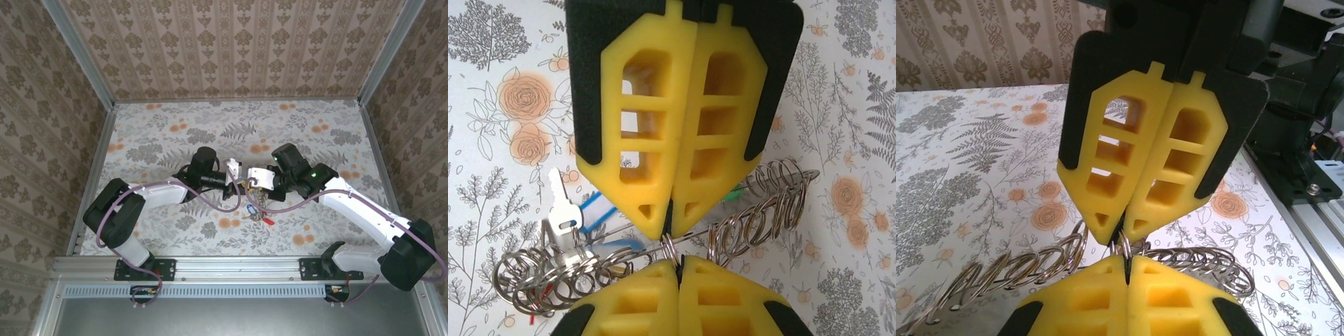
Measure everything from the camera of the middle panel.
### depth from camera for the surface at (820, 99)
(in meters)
Somewhere near 0.311 meters.

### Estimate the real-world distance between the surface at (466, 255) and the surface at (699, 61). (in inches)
They're about 9.0 inches apart.

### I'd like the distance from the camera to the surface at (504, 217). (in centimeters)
The camera is 21.0 centimeters from the surface at (504, 217).

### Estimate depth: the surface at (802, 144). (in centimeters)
About 29.7 centimeters from the camera.

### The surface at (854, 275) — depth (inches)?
The surface at (854, 275) sits about 11.7 inches away.

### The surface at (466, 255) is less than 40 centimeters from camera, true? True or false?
True.

